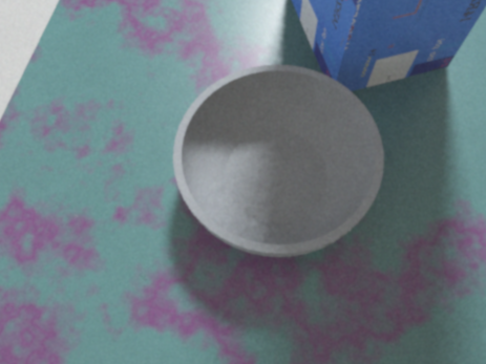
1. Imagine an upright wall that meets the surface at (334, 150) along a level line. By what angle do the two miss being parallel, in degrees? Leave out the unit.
55
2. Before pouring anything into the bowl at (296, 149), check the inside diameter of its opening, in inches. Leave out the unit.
4.6
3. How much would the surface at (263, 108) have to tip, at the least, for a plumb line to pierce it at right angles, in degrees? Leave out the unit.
42
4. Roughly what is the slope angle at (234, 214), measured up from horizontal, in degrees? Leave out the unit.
33
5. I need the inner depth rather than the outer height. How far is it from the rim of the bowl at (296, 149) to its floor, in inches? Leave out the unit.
1.5
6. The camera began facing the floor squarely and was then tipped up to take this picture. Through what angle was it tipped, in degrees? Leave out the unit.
23
